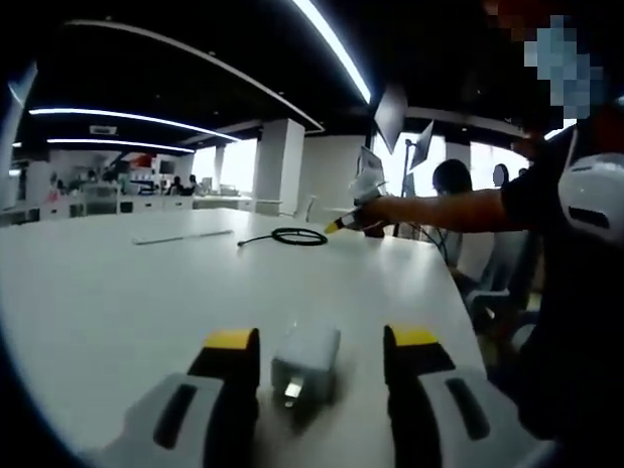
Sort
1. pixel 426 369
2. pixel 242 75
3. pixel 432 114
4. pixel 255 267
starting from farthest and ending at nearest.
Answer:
pixel 432 114, pixel 242 75, pixel 255 267, pixel 426 369

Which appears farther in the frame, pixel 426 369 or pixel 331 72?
pixel 331 72

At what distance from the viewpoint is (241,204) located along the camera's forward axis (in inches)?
121.68

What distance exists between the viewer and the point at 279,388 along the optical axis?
10.5 centimetres

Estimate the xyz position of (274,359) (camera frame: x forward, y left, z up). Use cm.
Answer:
(10.1, 2.1, -6.9)

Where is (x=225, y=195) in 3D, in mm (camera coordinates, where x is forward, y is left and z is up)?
(4385, 1917, 851)

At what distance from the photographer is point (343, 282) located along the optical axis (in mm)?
312

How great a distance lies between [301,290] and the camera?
0.885ft

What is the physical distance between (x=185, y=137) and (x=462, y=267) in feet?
24.553

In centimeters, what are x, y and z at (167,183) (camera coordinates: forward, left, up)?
(437.0, 364.3, 126.5)

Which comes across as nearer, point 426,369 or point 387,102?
point 426,369

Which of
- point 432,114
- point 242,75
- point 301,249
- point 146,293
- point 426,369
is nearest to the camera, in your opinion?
point 426,369

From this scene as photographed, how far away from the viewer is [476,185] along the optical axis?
3653 millimetres

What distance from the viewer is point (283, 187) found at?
4497 millimetres

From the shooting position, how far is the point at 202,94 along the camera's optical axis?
9.789ft

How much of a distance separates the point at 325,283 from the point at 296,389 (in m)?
0.216

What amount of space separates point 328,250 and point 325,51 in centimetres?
294.8

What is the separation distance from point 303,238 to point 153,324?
49.2cm

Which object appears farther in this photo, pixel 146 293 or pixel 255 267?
pixel 255 267

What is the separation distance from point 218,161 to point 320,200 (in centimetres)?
351.8

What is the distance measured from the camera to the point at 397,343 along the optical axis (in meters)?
0.083

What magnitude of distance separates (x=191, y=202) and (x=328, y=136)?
4180 millimetres

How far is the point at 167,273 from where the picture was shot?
0.252 meters
